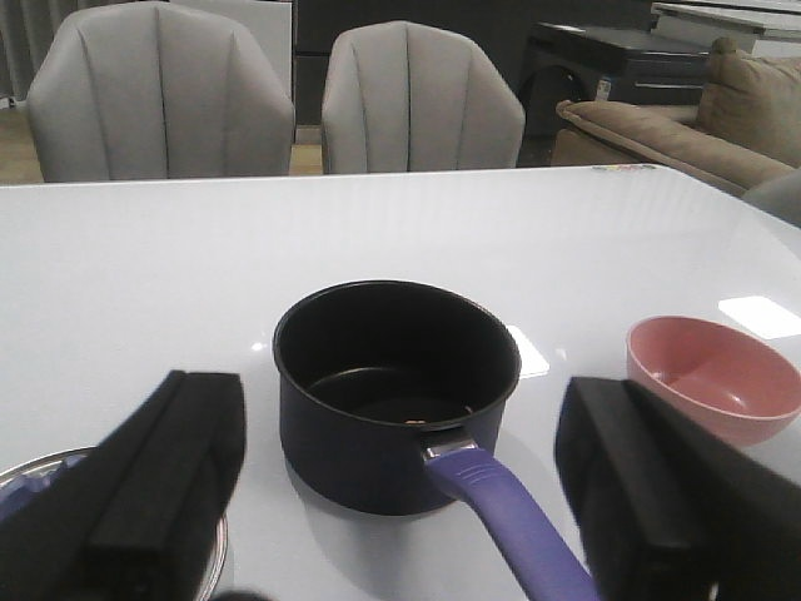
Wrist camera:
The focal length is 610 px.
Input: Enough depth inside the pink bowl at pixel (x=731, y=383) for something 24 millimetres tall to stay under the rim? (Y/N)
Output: Y
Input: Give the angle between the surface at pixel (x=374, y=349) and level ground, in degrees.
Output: 90 deg
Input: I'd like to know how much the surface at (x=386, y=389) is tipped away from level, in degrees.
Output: 7 deg
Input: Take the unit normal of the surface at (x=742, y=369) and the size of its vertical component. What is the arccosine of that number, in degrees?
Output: 71 deg
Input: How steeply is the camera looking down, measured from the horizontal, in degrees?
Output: 31 deg
